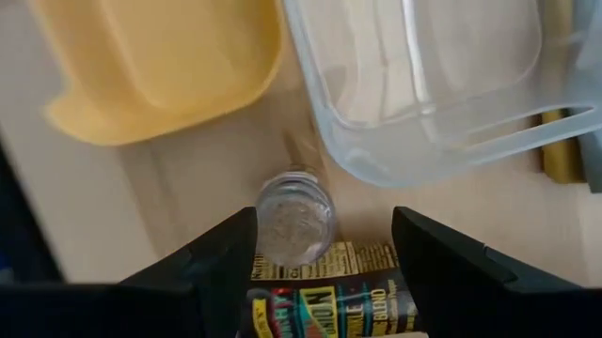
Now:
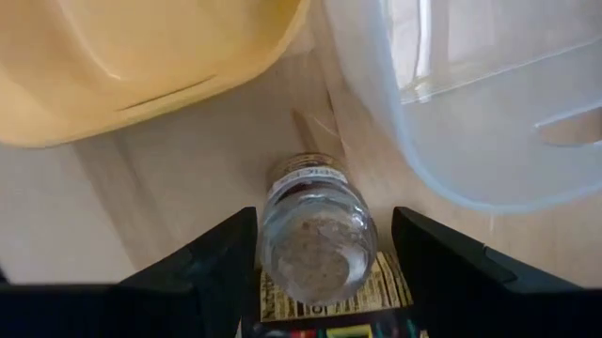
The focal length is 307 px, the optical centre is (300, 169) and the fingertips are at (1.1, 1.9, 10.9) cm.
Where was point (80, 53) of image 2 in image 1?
[131, 85]
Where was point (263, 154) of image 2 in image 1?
[260, 165]
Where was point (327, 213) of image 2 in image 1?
[296, 198]
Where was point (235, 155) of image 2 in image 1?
[238, 166]
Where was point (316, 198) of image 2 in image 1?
[290, 188]
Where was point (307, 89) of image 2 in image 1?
[294, 117]
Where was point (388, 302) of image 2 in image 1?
[350, 271]
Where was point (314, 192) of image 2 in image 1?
[289, 184]
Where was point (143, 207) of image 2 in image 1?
[165, 201]
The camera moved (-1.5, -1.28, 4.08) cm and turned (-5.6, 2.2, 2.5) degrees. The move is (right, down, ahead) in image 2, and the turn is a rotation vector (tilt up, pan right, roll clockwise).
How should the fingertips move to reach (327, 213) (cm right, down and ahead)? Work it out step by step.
In image 1: (296, 198)
Lens distortion: small
Without the rotation = (296, 198) rotated by (5.6, -2.2, -2.5) degrees = (285, 168)
Parallax in y = 168 - 213 = -45 px
Pixels from centre = 168 - 169 = -1 px
Depth = (focal length * move down - pixels from centre * move ahead) / parallax = (307 * (-1.28) - (-1) * 4.08) / (-45) = (-392.96 - (-4.08)) / (-45) = -388.88 / (-45) = 8.6 cm
Right of the camera = (x - centre x) * depth / focal length = (327 - 300) * 8.6 / 307 = 0.8 cm
Down from the camera = (y - centre y) * depth / focal length = (213 - 169) * 8.6 / 307 = 1.2 cm
Offset = (right, down, depth) - fingertips = (0.8, 1.2, 8.6) - (1.1, 1.9, 10.9) = (-0.3, -0.7, -2.3) cm
Between the fingers? maybe
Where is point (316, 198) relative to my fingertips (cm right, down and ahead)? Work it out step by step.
In image 1: (290, 188)
Lens distortion: small
Without the rotation = (290, 188) rotated by (5.6, -2.2, -2.5) degrees = (278, 159)
Parallax in y = 159 - 198 = -39 px
Pixels from centre = 159 - 169 = -10 px
Depth = (focal length * move down - pixels from centre * move ahead) / parallax = (307 * (-1.28) - (-10) * 4.08) / (-39) = (-392.96 - (-40.8)) / (-39) = -352.16 / (-39) = 9.0 cm
Right of the camera = (x - centre x) * depth / focal length = (316 - 300) * 9.0 / 307 = 0.5 cm
Down from the camera = (y - centre y) * depth / focal length = (198 - 169) * 9.0 / 307 = 0.9 cm
Offset = (right, down, depth) - fingertips = (0.5, 0.9, 9.0) - (1.1, 1.9, 10.9) = (-0.6, -1.0, -1.9) cm
Between the fingers? maybe
